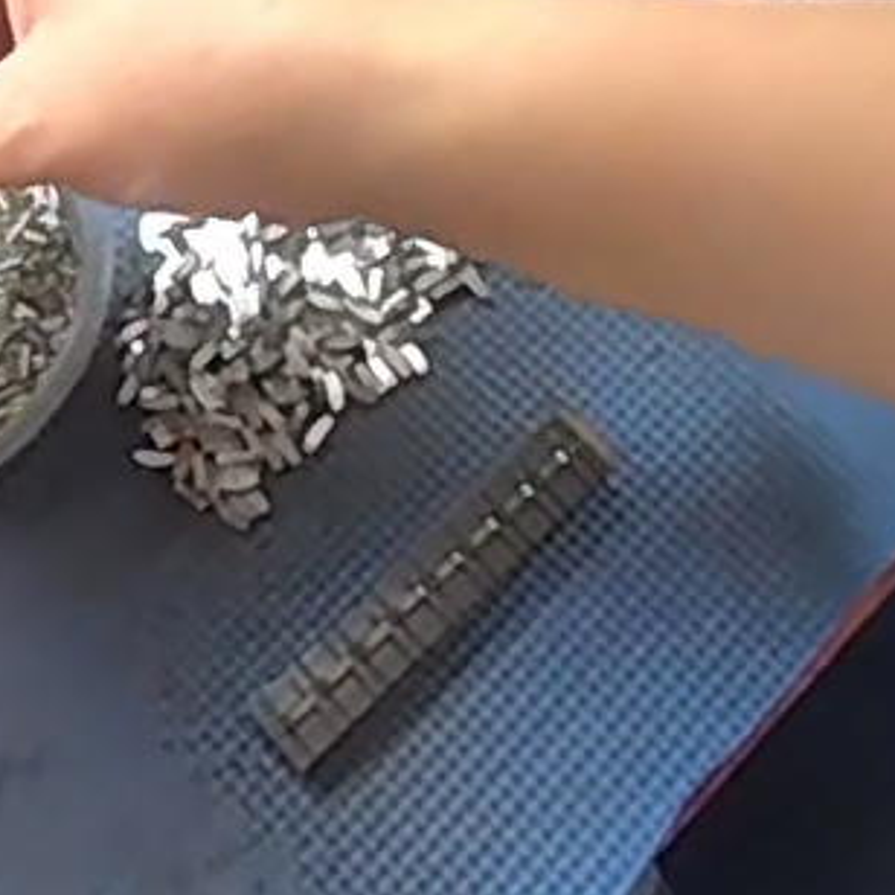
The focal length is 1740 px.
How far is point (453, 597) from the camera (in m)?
0.394
